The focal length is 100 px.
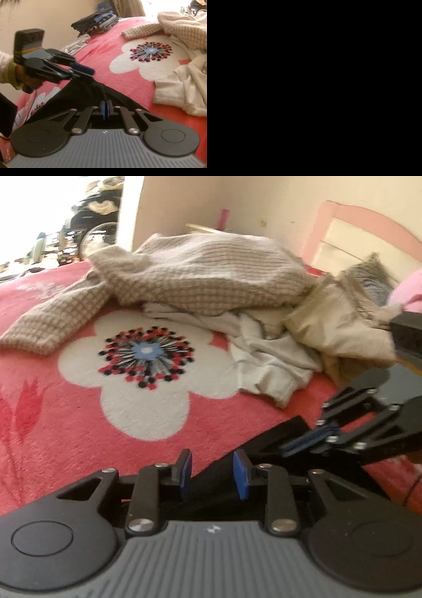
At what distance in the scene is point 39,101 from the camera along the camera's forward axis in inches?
11.28

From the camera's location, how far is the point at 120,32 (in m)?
0.459

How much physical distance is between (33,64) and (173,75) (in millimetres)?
275

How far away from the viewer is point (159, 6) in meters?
1.338

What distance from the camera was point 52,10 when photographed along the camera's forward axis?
0.867m

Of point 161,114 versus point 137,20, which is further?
point 137,20

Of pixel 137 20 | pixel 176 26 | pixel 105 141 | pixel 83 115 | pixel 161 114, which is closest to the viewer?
pixel 105 141

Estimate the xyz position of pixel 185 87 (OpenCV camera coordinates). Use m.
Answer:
(0.130, 0.011, 0.117)

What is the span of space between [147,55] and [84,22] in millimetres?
499

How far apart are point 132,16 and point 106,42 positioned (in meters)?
1.243

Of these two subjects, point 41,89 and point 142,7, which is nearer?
point 41,89

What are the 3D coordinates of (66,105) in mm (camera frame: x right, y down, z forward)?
(-82, 52, 187)

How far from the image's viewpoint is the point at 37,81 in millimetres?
196

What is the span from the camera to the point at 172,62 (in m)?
0.191

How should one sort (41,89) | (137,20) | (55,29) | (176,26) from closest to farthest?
(176,26) < (41,89) < (137,20) < (55,29)

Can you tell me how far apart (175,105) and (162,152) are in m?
0.115

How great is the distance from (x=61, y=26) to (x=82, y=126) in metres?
1.420

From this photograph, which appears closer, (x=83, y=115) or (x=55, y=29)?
(x=83, y=115)

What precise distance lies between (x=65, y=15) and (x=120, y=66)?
4.331ft

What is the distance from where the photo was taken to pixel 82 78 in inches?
8.05

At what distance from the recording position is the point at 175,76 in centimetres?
15.2

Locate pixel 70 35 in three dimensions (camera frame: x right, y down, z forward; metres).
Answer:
(-0.506, -0.671, 1.234)

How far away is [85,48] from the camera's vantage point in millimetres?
447
